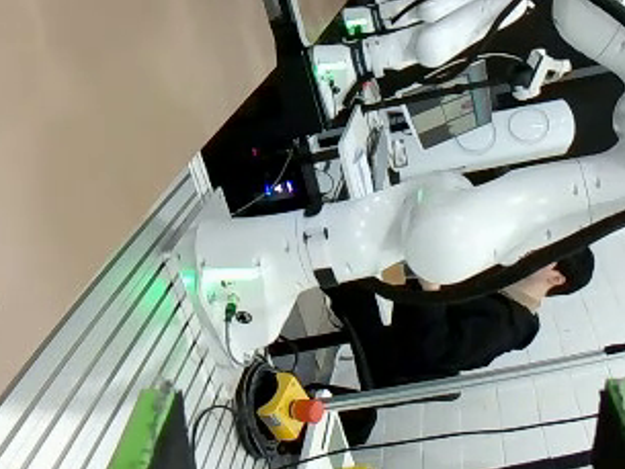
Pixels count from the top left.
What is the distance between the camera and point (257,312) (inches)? 39.4
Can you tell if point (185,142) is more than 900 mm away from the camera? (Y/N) N
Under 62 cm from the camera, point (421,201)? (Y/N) N
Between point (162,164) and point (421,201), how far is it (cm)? 43.0
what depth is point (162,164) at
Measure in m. 0.635
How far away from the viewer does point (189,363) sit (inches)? 36.4
